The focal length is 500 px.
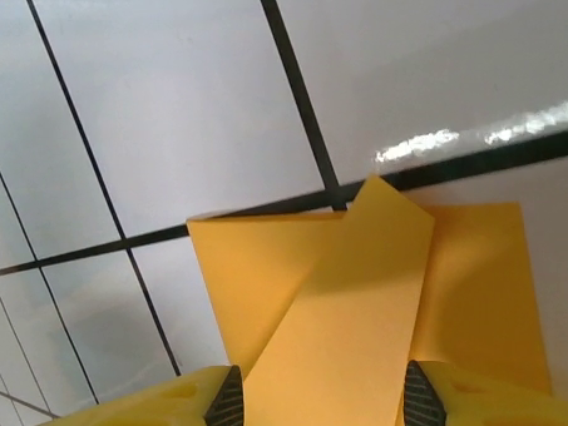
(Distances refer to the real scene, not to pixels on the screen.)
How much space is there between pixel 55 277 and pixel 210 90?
0.160 metres

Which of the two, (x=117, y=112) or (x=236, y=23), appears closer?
(x=236, y=23)

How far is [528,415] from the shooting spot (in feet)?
0.224

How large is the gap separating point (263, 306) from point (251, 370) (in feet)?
0.084

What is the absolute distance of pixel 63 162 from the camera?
189 mm

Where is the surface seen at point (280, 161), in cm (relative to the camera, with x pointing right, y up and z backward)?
(-0.1, 1.2, -11.0)

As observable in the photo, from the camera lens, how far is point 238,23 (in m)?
0.105

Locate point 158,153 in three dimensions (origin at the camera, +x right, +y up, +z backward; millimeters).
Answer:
(-35, 17, -142)

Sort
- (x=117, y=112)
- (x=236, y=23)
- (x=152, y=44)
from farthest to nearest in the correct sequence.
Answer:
1. (x=117, y=112)
2. (x=152, y=44)
3. (x=236, y=23)

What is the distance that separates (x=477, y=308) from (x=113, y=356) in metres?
0.178

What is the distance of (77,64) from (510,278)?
0.141m

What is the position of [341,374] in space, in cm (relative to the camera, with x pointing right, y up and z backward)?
(1.3, -3.6, -11.1)

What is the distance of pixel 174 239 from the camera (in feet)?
0.498

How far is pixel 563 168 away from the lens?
2.75 inches

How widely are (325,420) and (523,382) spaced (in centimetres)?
5.1

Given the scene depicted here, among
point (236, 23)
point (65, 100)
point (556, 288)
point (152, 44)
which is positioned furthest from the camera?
point (65, 100)

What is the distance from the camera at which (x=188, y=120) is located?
0.418 ft

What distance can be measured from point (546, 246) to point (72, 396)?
0.282 metres

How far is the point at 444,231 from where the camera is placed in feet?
0.283

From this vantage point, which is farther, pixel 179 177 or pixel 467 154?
pixel 179 177

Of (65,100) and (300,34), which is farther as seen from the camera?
(65,100)

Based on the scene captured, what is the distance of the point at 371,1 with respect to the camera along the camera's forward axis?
82mm

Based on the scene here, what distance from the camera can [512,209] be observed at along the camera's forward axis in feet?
0.253
